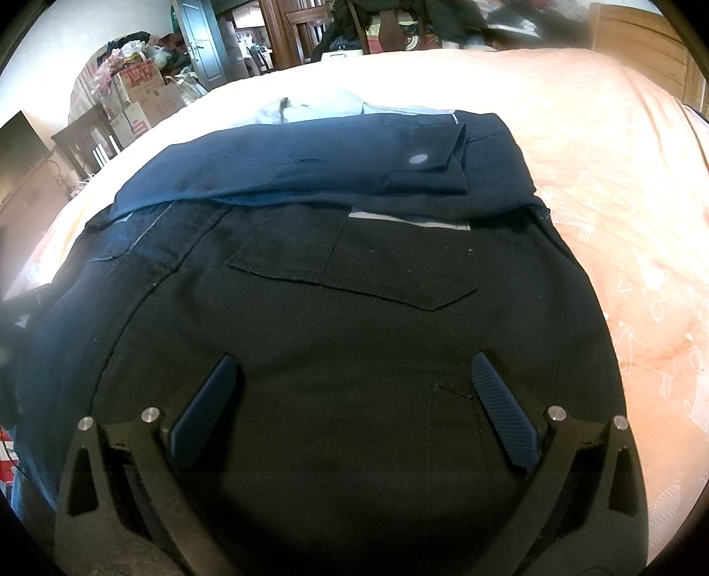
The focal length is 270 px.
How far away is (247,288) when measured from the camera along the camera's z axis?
0.438ft

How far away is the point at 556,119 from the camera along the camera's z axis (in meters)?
0.28

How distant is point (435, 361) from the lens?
102 mm

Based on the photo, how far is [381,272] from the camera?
0.13m

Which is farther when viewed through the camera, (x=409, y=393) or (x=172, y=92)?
(x=172, y=92)

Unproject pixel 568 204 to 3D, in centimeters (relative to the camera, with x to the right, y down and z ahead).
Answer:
(19.1, -6.7, 17.2)

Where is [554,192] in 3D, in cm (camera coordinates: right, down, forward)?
(18.6, -8.1, 18.4)

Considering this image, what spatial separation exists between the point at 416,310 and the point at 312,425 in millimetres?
67

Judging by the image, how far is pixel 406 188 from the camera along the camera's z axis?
0.553 feet

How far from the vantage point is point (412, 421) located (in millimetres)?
85

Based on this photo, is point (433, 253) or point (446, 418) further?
point (433, 253)

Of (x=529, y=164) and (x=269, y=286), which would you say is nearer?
(x=269, y=286)

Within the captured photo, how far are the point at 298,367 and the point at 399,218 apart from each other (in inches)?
4.30

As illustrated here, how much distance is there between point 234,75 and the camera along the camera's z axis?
199.6 cm

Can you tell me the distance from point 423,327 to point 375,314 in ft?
0.07

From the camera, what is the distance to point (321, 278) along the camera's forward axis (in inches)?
5.25

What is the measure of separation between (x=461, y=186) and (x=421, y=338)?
0.356 feet

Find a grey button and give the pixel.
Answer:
(419, 158)
